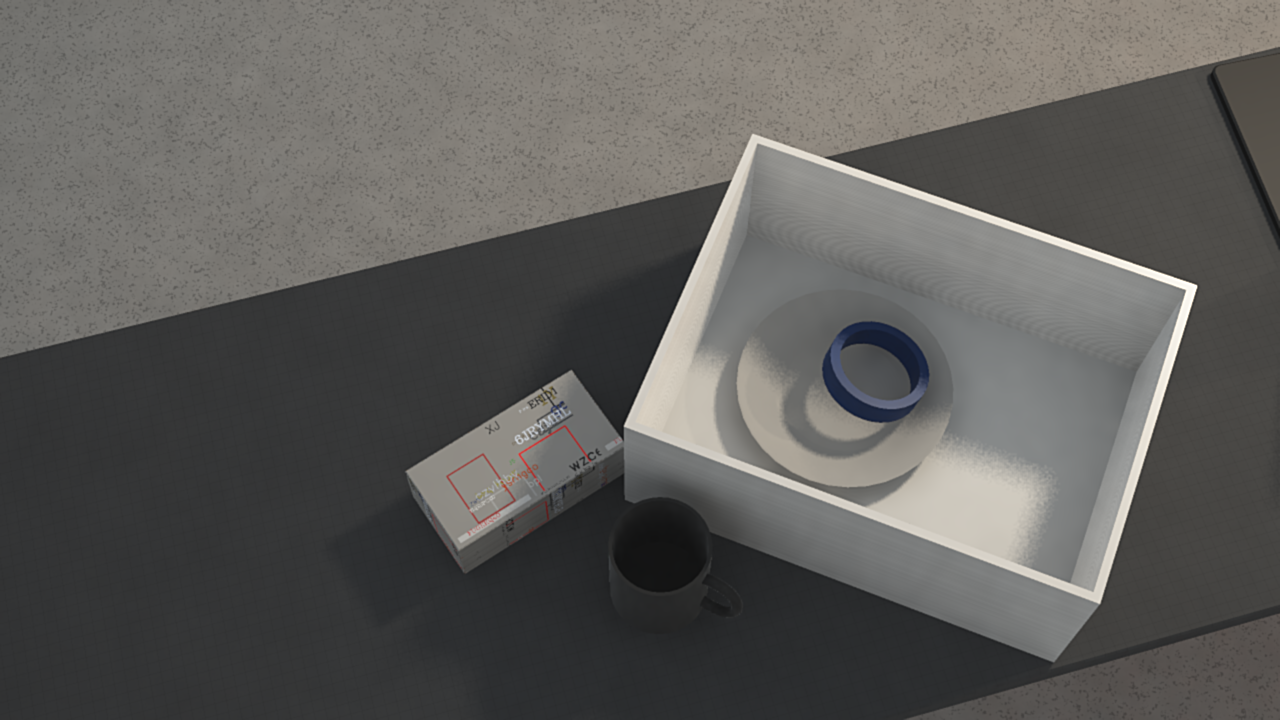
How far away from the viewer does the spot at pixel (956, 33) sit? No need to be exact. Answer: The depth is 9 feet.
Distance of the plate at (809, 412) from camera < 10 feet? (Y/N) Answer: Y
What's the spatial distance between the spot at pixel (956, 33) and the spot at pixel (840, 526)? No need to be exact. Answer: I get 4 feet.
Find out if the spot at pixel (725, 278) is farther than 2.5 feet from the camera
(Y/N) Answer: Y
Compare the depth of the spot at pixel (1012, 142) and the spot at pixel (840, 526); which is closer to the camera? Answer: The spot at pixel (840, 526) is the nearer one.
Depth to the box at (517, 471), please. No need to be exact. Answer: That's 5 feet.
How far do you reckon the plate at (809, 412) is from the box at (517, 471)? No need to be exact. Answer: Roughly 1 foot.
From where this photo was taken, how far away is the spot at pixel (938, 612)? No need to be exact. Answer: Maybe 5 feet.
